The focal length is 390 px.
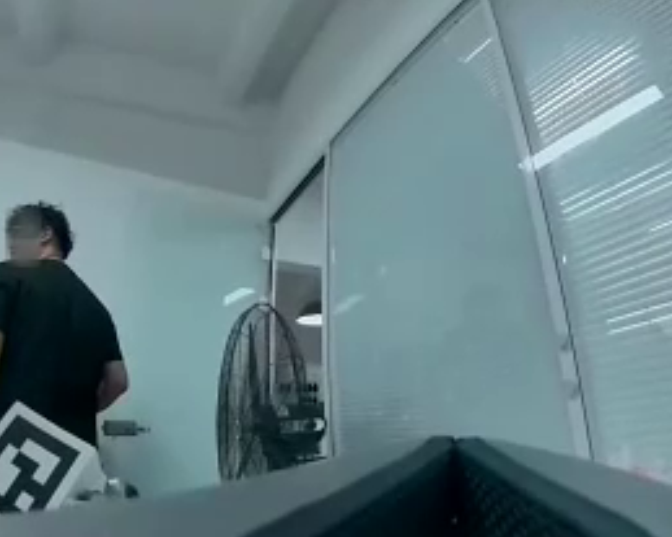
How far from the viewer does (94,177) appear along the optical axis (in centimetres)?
233.5

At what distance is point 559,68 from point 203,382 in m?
2.228

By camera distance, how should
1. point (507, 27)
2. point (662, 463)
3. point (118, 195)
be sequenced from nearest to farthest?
point (662, 463), point (507, 27), point (118, 195)

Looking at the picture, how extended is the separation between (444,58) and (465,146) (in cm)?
39.9

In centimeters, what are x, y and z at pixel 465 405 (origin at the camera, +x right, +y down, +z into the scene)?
(31.4, 35.5, 92.8)

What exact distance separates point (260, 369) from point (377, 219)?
65.4cm

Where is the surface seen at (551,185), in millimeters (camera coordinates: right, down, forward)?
(470, -187, 766)

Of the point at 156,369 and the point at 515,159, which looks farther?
the point at 156,369

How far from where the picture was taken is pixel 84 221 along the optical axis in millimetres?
2230

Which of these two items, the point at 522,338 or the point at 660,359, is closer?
the point at 660,359

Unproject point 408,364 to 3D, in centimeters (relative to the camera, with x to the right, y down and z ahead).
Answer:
(21.1, 29.2, 115.8)

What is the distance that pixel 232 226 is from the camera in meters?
2.623

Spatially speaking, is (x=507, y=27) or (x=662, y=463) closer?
(x=662, y=463)

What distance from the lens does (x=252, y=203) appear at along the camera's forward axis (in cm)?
274.5

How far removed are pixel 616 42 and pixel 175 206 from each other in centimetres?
247.3

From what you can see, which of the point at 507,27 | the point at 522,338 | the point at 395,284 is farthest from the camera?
the point at 395,284

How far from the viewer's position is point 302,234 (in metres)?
2.343

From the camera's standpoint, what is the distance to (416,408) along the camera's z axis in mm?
1104

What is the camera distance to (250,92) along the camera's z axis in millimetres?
3061

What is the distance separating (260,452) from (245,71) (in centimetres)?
247.9

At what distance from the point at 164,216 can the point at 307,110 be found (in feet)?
3.570

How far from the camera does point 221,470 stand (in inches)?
56.10

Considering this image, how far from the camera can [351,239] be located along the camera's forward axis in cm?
158.9
